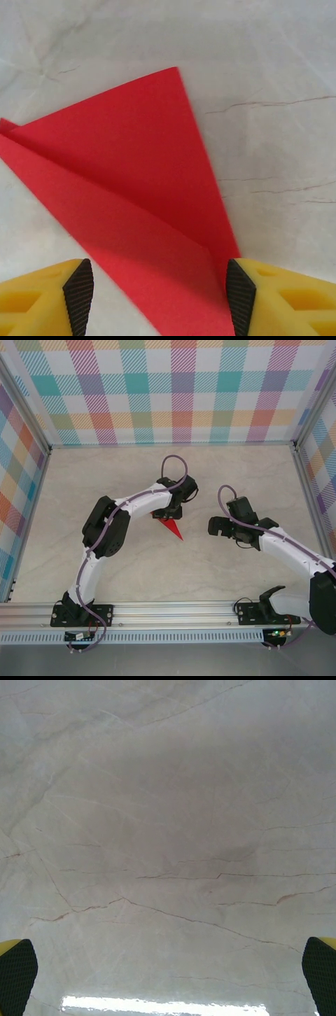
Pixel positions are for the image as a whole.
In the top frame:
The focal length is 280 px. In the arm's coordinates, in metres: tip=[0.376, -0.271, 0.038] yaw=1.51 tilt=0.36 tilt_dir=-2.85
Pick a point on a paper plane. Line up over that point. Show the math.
Paper plane: pixel (139, 189)
Where the gripper would land: (163, 252)
Offset right in the image: about -0.010 m
Offset up in the image: about 0.025 m
Image right, in the arm's axes = (cos(yaw), sin(yaw)) = (cos(1.51), sin(1.51)) = (0.061, 0.998)
Image up, in the arm's axes = (-sin(yaw), cos(yaw)) = (-0.998, 0.061)
Move = offset right * image right + offset up * image up = -0.010 * (0.061, 0.998) + 0.025 * (-0.998, 0.061) = (-0.026, -0.008) m
Goal = tip + move = (0.376, -0.271) + (-0.026, -0.008) = (0.350, -0.279) m
Distance to move = sqrt((-0.026)^2 + (-0.008)^2) = 0.027 m
Already lined up (within 0.02 m)? 0.027 >= 0.02, so no
